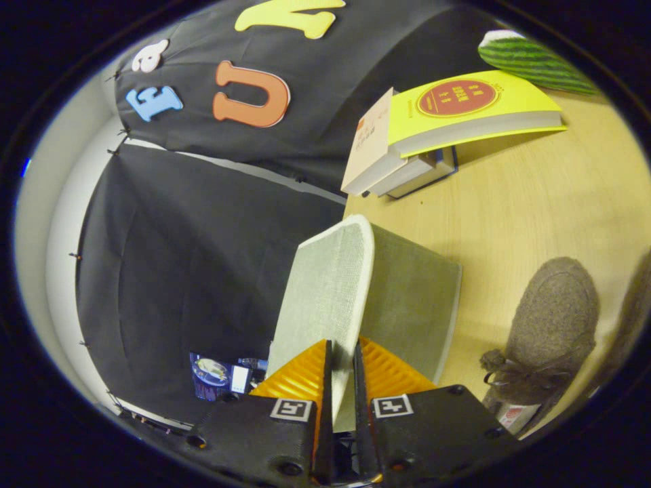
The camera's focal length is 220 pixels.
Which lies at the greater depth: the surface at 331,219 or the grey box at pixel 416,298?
surface at 331,219
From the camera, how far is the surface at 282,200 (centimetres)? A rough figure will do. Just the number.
103
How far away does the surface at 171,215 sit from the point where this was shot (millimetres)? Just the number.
938
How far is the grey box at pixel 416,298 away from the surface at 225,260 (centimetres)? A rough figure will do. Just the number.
100
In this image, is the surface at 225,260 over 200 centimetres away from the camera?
no
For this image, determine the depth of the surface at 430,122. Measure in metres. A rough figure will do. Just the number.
0.24
